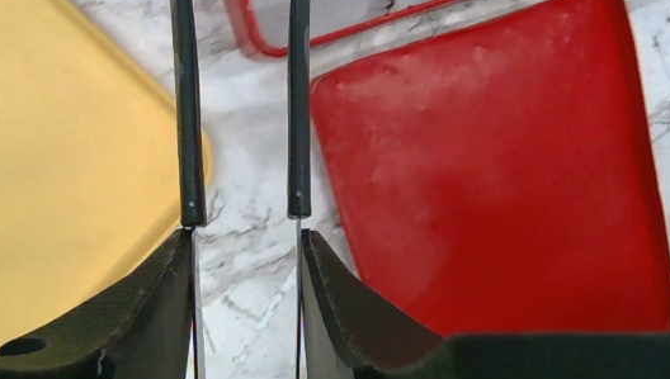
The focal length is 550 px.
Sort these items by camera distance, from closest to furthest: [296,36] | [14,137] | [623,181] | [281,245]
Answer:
[296,36] < [14,137] < [281,245] < [623,181]

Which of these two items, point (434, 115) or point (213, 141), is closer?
point (213, 141)

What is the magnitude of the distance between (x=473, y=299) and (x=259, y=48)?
215mm

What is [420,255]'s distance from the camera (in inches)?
13.59

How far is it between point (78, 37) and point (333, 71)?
0.450 feet

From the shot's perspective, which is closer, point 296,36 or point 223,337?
point 296,36

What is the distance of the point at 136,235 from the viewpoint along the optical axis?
0.970ft

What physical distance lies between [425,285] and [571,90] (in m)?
0.150

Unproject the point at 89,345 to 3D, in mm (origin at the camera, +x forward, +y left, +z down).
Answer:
(69, 32, 20)

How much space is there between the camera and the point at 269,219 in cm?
31.7

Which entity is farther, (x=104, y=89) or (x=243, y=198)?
(x=243, y=198)

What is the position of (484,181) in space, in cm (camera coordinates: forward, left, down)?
(34.7, -9.0, -0.5)

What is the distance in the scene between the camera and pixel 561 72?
34.8 centimetres

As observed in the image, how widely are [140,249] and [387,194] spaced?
146 mm

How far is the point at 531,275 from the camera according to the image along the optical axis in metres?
0.369

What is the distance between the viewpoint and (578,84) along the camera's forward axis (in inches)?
13.88

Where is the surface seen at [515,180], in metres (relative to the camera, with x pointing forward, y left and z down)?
(0.353, -0.110, -0.006)

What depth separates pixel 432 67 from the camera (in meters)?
0.324

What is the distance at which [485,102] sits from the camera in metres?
0.338

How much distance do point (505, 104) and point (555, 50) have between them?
0.045m

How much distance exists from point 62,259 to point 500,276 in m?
0.264

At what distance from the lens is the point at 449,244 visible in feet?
1.145

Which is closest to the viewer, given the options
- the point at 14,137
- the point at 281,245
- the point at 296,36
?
the point at 296,36
